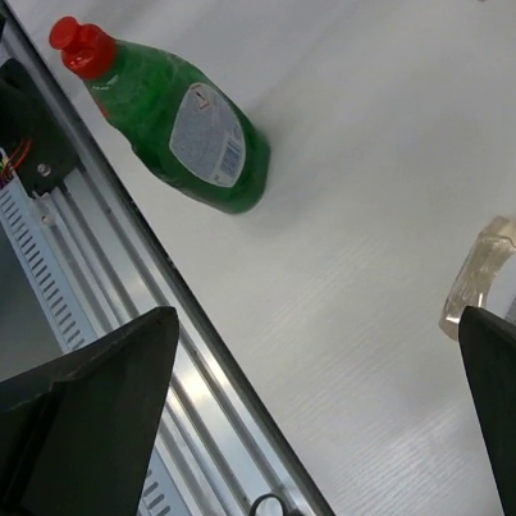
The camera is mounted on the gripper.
left/right shift for the red cap at (88, 49) - Left 12.9 centimeters.
side shift to align with the bottle at (185, 129) - Left 9.3 centimeters.
